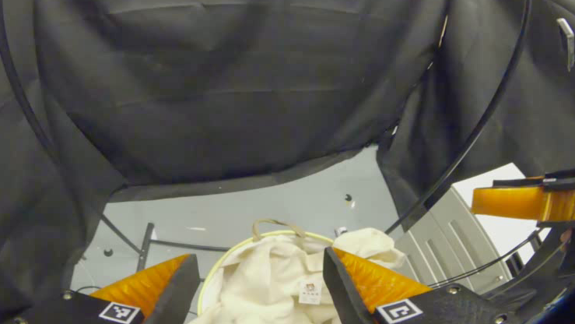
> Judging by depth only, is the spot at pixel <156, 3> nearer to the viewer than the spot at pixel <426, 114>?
Yep
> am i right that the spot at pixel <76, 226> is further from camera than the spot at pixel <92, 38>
Yep
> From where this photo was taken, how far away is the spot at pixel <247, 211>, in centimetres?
108.3 cm
